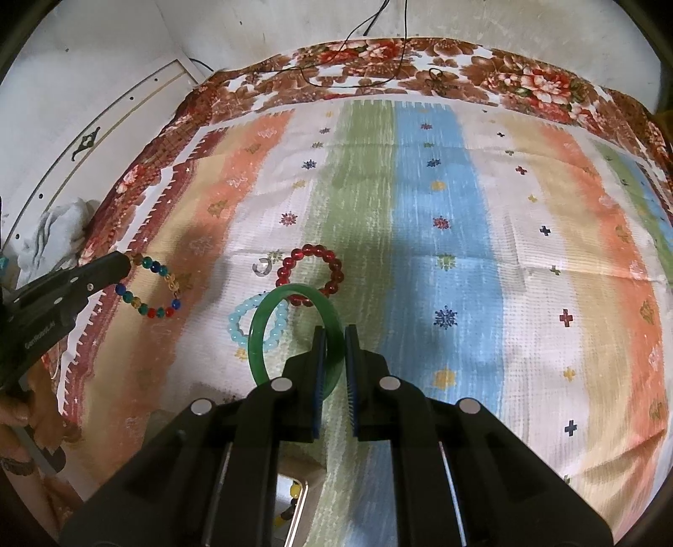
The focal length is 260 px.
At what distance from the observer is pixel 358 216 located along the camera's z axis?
0.309m

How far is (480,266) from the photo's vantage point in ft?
0.792

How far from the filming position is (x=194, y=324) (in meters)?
0.268

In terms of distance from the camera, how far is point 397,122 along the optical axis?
0.409m

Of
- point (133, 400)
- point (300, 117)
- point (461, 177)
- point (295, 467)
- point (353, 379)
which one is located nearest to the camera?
point (353, 379)

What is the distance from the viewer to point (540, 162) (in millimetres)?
305

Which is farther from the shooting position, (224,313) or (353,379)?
(224,313)

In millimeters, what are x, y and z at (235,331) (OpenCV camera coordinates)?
(-107, 63, 255)

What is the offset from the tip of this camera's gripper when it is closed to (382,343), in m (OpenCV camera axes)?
(0.041, 0.028, 0.096)

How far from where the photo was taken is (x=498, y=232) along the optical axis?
0.842 ft

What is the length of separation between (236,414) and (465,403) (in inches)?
2.82

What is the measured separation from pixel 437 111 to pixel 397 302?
1.373 ft

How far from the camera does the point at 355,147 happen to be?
0.386 meters

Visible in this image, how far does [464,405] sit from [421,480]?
0.103 feet

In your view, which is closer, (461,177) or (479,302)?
(479,302)

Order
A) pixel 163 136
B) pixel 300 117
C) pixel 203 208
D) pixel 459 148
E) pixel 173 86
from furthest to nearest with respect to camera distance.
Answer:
pixel 173 86, pixel 163 136, pixel 300 117, pixel 203 208, pixel 459 148

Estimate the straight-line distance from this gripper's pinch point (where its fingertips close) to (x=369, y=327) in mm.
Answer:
112

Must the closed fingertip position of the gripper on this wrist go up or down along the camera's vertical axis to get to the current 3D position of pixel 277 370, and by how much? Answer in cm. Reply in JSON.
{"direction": "down", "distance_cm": 5.6}

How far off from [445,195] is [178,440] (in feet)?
1.125

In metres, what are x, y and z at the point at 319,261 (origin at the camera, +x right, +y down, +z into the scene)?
(-0.019, -0.012, 0.283)

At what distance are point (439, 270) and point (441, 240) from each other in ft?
0.132

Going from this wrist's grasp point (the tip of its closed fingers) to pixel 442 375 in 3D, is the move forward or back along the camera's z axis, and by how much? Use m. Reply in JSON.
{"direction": "forward", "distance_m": 0.068}

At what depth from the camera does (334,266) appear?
10.72 inches

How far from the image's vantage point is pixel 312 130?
1.443ft

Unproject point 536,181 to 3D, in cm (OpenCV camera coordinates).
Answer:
(30.1, -13.6, 28.4)

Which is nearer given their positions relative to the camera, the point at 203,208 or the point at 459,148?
the point at 459,148

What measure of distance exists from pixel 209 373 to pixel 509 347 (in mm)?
299
